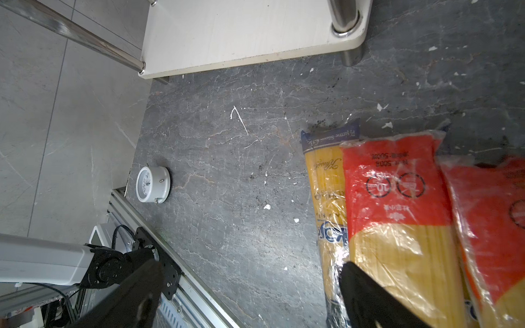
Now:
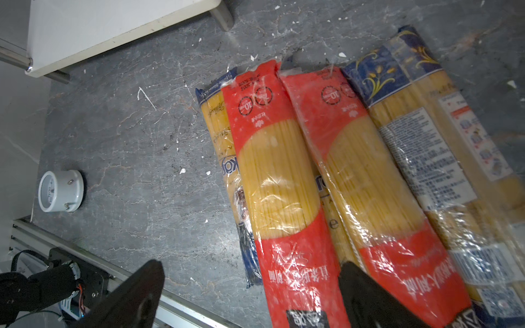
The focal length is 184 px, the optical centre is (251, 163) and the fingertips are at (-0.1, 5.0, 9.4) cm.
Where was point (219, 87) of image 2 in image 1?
[335, 141]
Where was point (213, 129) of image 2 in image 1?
[317, 184]
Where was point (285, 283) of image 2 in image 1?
out of view
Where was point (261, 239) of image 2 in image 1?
out of view
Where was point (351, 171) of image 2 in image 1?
out of view
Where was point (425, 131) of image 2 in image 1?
out of view
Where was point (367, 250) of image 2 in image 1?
out of view
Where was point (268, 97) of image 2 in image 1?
[418, 189]
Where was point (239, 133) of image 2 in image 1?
[360, 213]
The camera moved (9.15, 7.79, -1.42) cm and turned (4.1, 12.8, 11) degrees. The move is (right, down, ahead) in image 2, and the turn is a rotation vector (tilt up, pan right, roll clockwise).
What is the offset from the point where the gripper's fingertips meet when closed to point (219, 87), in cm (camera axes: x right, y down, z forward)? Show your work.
Same point in image 1: (335, 141)
Lens distortion: small
With the camera's turn undone = (335, 141) rotated by (-4.1, -12.8, -11) degrees = (285, 145)
Parallax in x = 285 - 219 = 66 px
Pixels from centre = 285 - 251 = 34 px
Depth = (focal length * move right - pixels from centre * move ahead) / parallax = (184 * 9.15 - 34 * (-1.42)) / 66 = (1683.6 - (-48.28)) / 66 = 1731.88 / 66 = 26.2 cm
Right of the camera ~ -4.6 cm
Down from the camera ~ -10.1 cm
From the fingertips = (right, down, depth) - fingertips = (-4.6, -10.1, 26.2) - (-0.1, 5.0, 9.4) = (-4.5, -15.1, 16.8) cm
Between the fingers? no
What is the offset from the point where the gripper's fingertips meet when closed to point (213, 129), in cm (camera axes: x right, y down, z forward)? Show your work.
Same point in image 1: (317, 184)
Lens distortion: small
With the camera's turn undone = (317, 184) rotated by (-4.1, -12.8, -11) degrees = (278, 187)
Parallax in x = 278 - 213 = 65 px
Pixels from centre = 278 - 251 = 27 px
Depth = (focal length * move right - pixels from centre * move ahead) / parallax = (184 * 9.15 - 27 * (-1.42)) / 65 = (1683.6 - (-38.34)) / 65 = 1721.94 / 65 = 26.5 cm
Right of the camera ~ -5.4 cm
Down from the camera ~ -4.6 cm
From the fingertips = (right, down, depth) - fingertips = (-5.4, -4.6, 26.5) - (-0.1, 5.0, 9.4) = (-5.3, -9.6, 17.1) cm
Between the fingers? no
